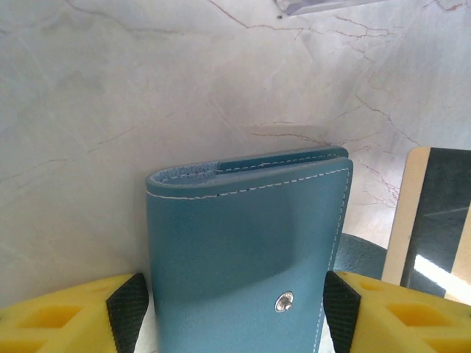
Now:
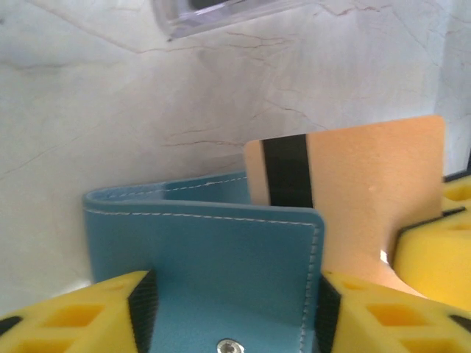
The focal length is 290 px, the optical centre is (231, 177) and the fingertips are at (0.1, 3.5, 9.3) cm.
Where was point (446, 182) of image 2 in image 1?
out of view
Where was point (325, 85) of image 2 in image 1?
[416, 89]
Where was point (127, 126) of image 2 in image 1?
[221, 108]
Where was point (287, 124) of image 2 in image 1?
[371, 127]
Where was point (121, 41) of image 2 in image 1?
[232, 11]
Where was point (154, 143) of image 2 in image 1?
[243, 130]
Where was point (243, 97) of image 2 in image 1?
[336, 91]
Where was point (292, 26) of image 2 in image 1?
[399, 18]
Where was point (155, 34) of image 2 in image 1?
[267, 8]
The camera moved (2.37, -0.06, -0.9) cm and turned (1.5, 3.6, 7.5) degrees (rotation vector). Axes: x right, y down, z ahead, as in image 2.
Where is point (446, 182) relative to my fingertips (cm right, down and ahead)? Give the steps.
Match in image 1: out of view, so can't triangulate
Estimated depth ≈ 10.2 cm
Right of the camera = (x − centre x) × depth / focal length = (446 − 231) × 10.2 / 290 = 7.6 cm
Down from the camera = (y − centre y) × depth / focal length = (182 − 177) × 10.2 / 290 = 0.2 cm
From the fingertips = (right, down, depth) − fingertips = (7.6, 0.2, 10.2) − (0.1, 3.5, 9.3) = (7.5, -3.3, 0.9) cm
Between the fingers? no
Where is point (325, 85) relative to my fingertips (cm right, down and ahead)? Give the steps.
Match in image 1: (416, 89)
Lens distortion: small
Without the rotation = (416, 89) rotated by (-1.5, -3.6, -7.5) degrees = (378, 79)
Parallax in x = 378 − 325 = 53 px
Pixels from centre = 378 − 231 = 147 px
Depth = (focal length × move right − pixels from centre × move ahead) / parallax = (290 × 2.37 − 147 × (-0.9)) / 53 = (687.3 − (-132.3)) / 53 = 819.6 / 53 = 15.5 cm
Right of the camera = (x − centre x) × depth / focal length = (325 − 231) × 15.5 / 290 = 5.0 cm
Down from the camera = (y − centre y) × depth / focal length = (85 − 177) × 15.5 / 290 = -4.9 cm
From the fingertips = (right, down, depth) − fingertips = (5.0, -4.9, 15.5) − (0.1, 3.5, 9.3) = (4.9, -8.4, 6.2) cm
Between the fingers? no
